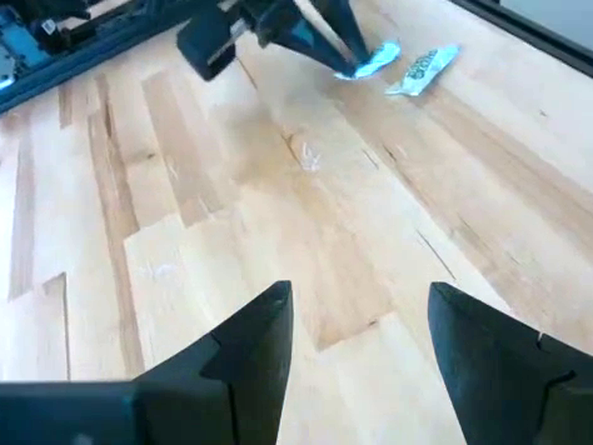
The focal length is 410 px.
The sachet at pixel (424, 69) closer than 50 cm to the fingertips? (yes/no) yes
